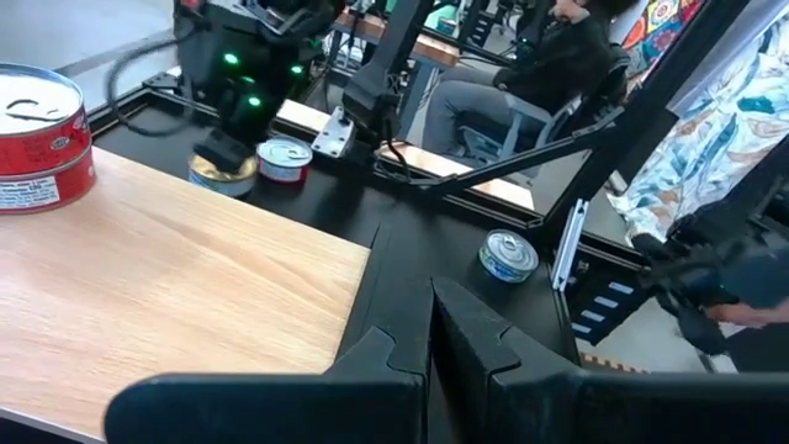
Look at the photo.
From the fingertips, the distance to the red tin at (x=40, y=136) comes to 28.0 centimetres.
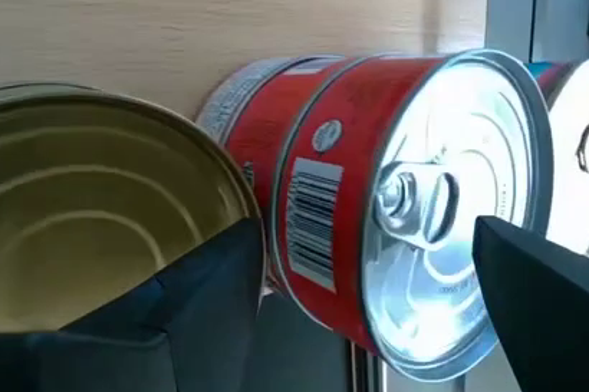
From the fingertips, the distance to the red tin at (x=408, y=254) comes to 1.0 centimetres.
